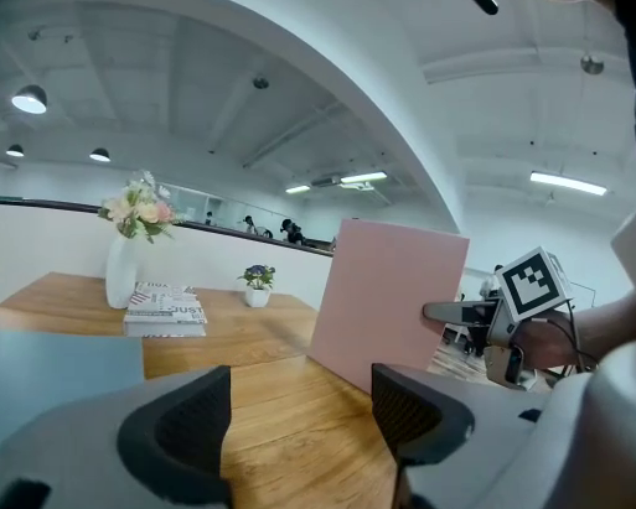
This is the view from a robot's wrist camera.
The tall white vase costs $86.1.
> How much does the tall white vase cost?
$86.1
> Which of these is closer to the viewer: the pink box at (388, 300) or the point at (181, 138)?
It looks like the pink box at (388, 300) is nearer.
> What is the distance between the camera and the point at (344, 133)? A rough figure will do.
It's roughly 3366 millimetres from the lens.
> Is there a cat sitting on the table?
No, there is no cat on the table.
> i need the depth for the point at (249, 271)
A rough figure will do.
About 605 millimetres.
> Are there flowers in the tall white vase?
Yes, the tall white vase holds flowers.
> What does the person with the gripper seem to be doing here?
Handling a flat pink panel
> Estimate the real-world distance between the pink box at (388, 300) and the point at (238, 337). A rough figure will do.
It comes to 335 millimetres.
